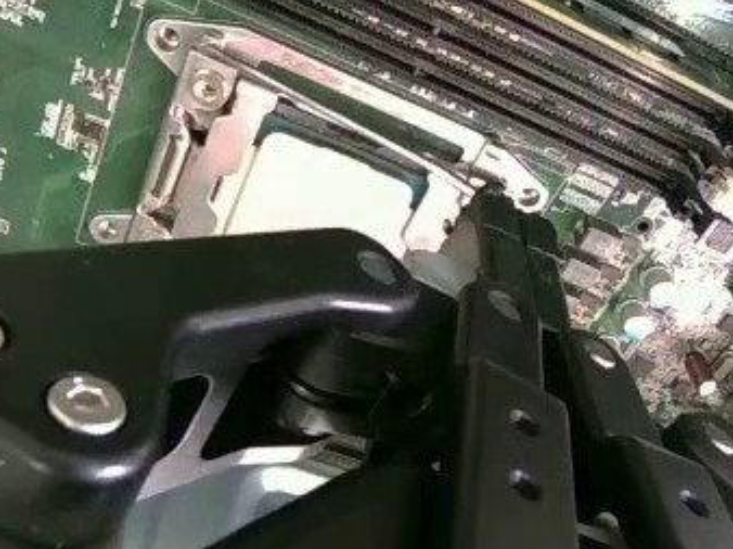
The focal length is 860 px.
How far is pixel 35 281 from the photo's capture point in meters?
0.085

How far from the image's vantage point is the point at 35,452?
68 millimetres

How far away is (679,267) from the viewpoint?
0.228 metres

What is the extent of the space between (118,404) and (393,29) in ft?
0.457

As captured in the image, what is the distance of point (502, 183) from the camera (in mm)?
213

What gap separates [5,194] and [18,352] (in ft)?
0.538

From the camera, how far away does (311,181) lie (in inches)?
8.26

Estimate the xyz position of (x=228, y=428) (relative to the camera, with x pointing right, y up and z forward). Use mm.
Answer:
(-16, -18, 104)

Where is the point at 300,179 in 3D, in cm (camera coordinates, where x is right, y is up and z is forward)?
(-1.6, 2.3, 21.0)

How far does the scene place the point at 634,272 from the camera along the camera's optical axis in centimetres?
22.9

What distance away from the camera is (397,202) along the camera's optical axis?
21.3 centimetres

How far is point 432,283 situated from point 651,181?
0.342 feet

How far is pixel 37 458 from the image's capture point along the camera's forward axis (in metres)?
0.068

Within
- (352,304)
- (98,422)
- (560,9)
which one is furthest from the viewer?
(560,9)

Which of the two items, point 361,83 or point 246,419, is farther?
point 361,83

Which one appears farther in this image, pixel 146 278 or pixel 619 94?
pixel 619 94

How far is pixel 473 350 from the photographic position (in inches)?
4.05

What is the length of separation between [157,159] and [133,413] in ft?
0.481

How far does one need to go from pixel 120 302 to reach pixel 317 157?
0.404ft

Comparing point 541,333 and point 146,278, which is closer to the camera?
point 146,278

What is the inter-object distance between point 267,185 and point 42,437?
14.6cm

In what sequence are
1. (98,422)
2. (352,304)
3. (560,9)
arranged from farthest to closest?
1. (560,9)
2. (352,304)
3. (98,422)

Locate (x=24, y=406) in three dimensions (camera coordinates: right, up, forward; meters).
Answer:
(-0.027, -0.011, 0.071)
